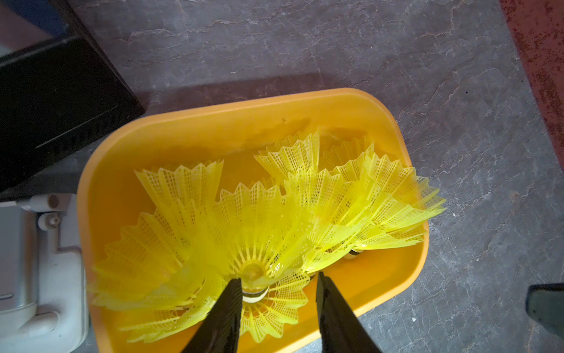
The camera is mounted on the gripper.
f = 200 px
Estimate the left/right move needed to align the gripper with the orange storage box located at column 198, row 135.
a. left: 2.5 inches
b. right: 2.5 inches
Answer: a
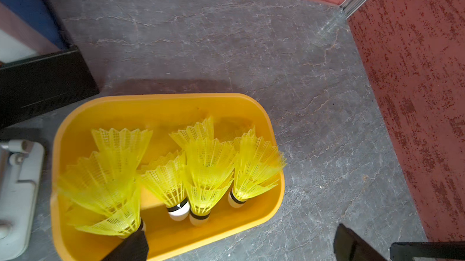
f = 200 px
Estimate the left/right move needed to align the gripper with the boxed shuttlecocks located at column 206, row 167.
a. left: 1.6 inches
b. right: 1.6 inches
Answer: a
